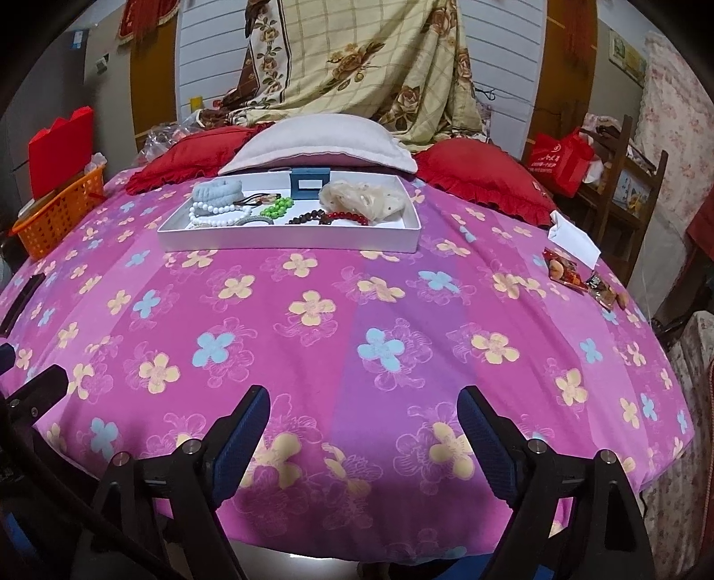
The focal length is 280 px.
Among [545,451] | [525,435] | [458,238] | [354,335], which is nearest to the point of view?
[545,451]

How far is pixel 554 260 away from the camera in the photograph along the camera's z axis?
331 mm

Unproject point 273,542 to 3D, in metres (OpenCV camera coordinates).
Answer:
(-0.050, 0.131, 0.114)

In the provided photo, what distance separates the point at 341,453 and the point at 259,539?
0.078m

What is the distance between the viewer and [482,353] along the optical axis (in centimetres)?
22.2

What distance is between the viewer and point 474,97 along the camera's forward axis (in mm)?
781

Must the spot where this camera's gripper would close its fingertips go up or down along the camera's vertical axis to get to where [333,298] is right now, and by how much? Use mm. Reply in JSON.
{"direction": "up", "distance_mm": 54}

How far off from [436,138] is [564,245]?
824mm

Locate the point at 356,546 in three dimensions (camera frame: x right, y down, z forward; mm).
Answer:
(-2, 131, 118)

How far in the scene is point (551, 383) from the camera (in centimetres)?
19.9

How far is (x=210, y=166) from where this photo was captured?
1.723 feet

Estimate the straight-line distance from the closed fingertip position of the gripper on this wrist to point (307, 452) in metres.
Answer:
0.066

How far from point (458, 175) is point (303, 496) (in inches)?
23.38

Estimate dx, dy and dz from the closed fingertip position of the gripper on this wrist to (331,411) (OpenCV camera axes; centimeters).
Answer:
(-2.0, 2.7, 5.0)

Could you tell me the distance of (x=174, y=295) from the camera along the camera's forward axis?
24.6cm

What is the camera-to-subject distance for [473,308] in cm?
26.1

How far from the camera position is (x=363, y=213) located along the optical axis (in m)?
0.350

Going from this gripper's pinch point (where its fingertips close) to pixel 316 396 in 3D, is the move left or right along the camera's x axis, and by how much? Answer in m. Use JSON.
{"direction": "left", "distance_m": 0.031}

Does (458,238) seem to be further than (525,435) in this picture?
Yes

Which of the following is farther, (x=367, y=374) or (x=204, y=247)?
(x=204, y=247)

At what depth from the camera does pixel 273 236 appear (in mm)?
296

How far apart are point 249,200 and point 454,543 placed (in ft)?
1.648

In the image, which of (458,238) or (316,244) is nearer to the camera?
(316,244)

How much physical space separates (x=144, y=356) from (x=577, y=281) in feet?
1.713

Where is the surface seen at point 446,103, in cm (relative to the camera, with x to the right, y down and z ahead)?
(34.4, -84.9, 81.0)

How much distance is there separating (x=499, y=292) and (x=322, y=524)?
0.281 meters

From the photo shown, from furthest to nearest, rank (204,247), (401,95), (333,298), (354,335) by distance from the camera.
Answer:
(401,95) > (204,247) > (333,298) > (354,335)
